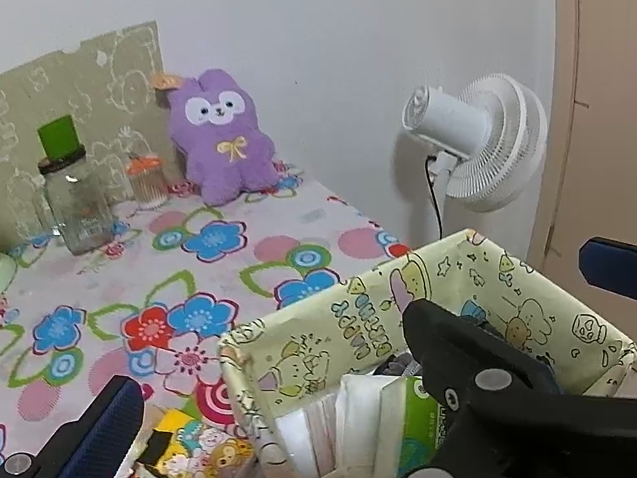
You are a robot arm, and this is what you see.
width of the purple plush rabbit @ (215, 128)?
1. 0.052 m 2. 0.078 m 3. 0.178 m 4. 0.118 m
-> 4. 0.118 m
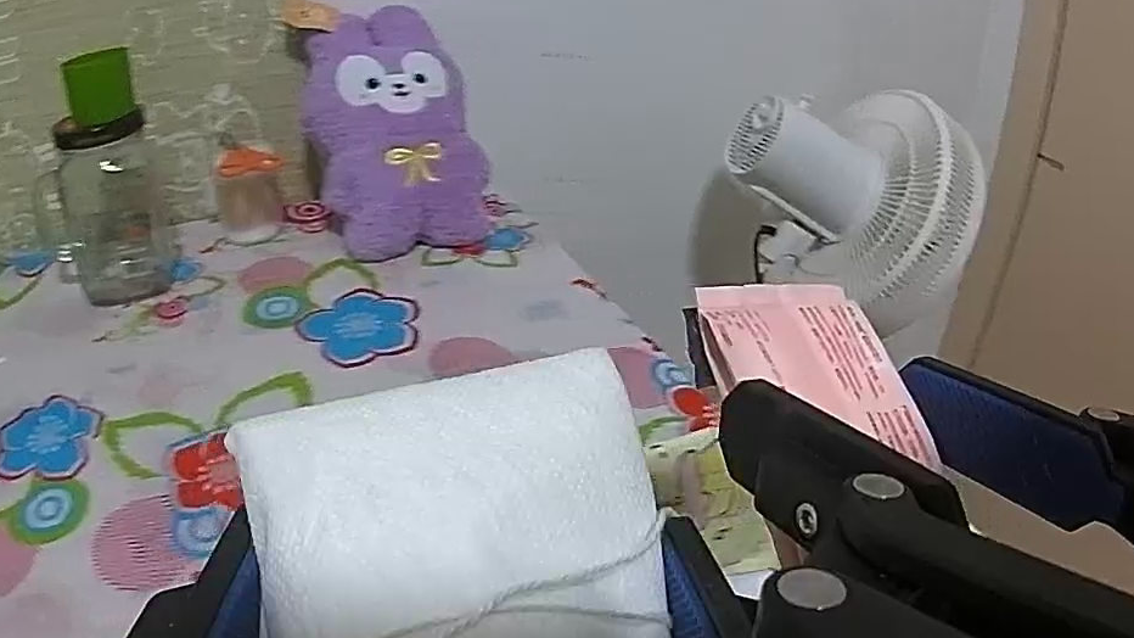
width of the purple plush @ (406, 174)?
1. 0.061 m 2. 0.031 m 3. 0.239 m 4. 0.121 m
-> 4. 0.121 m
